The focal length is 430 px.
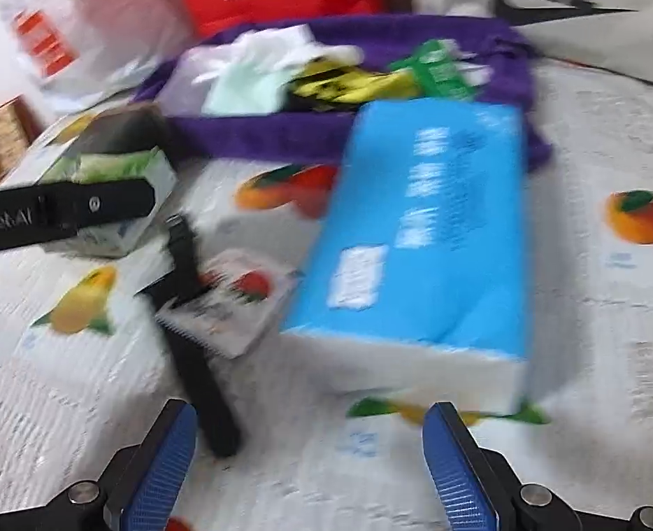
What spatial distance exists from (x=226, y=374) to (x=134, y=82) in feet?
1.48

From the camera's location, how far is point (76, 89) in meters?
0.49

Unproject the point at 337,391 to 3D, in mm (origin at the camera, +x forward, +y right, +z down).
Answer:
(189, 5, 57)

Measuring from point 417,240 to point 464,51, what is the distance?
29.3 cm

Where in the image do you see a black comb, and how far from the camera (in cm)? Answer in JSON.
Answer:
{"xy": [196, 354], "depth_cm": 22.2}

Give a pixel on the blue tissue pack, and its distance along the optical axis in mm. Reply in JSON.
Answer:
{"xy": [420, 242], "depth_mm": 162}

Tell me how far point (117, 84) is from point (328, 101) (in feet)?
1.14

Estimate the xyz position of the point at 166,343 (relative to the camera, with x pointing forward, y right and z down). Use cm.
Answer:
(23.2, -9.1, 4.4)

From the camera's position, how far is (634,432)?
5.68 inches

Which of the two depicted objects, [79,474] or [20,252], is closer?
[79,474]

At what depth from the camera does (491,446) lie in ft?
0.53

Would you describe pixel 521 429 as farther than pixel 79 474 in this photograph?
No

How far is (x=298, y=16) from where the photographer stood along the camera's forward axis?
434mm

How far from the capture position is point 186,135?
1.096 feet

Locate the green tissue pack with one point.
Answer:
(123, 172)

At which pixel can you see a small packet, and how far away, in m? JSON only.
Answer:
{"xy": [231, 305], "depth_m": 0.239}

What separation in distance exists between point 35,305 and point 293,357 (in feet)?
0.75

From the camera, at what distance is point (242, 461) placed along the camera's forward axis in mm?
179

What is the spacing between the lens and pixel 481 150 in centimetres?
18.9

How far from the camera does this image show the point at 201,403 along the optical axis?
20.0cm

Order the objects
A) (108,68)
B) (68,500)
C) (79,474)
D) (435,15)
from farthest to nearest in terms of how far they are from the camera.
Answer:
(108,68) → (435,15) → (79,474) → (68,500)
